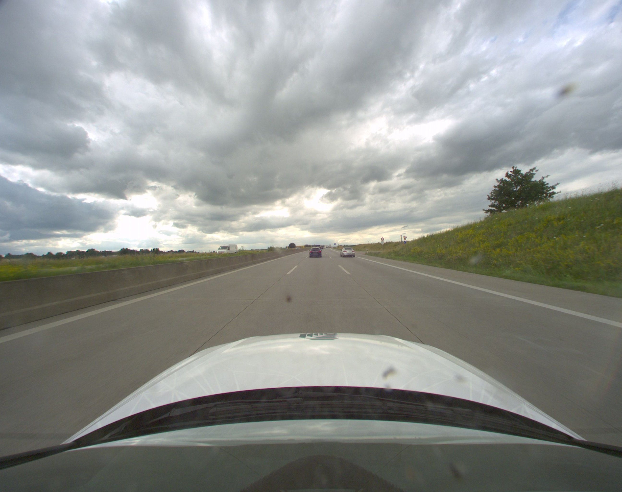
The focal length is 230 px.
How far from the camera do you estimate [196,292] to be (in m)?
7.98

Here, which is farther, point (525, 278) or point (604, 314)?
point (525, 278)

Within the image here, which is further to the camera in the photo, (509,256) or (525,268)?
(509,256)

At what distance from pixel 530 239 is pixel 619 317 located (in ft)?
47.0

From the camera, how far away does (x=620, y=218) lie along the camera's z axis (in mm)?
12493

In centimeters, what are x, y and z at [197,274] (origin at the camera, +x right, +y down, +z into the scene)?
(-607, 151, 1198)

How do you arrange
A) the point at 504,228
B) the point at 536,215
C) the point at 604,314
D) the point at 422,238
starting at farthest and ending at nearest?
1. the point at 422,238
2. the point at 504,228
3. the point at 536,215
4. the point at 604,314

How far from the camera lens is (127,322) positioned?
4.92 m

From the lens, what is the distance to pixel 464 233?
2532cm

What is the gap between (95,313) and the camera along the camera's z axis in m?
5.62

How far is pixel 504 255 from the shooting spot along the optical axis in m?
15.7

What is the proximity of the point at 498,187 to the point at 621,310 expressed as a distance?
29756 millimetres

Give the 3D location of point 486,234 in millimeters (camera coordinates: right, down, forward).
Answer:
(16264, -911, 22133)

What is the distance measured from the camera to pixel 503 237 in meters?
19.2

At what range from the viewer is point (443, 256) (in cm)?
2242

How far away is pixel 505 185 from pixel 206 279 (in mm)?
34978

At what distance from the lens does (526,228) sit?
60.7ft

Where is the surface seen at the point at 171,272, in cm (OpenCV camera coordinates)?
(-616, 119, 999)

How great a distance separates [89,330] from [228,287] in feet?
15.7

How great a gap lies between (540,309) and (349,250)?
26.2m

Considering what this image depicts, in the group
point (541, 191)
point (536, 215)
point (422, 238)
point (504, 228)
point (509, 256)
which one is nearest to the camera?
point (509, 256)

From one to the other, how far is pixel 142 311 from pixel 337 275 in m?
8.75

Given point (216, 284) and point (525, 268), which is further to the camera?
point (525, 268)
